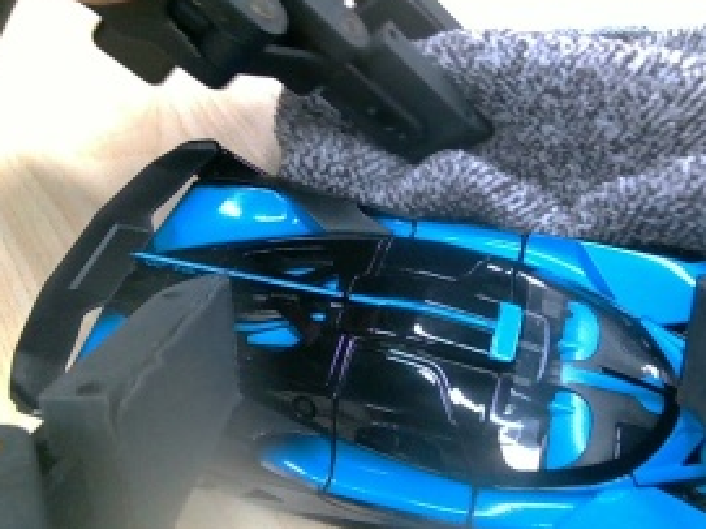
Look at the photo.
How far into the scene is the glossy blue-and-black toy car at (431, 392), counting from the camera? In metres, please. Around 0.093 m.
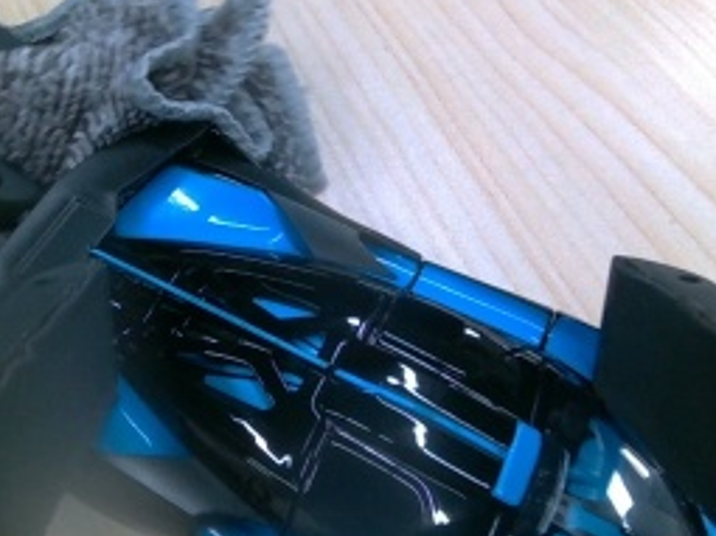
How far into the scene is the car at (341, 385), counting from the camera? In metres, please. Around 0.091 m.
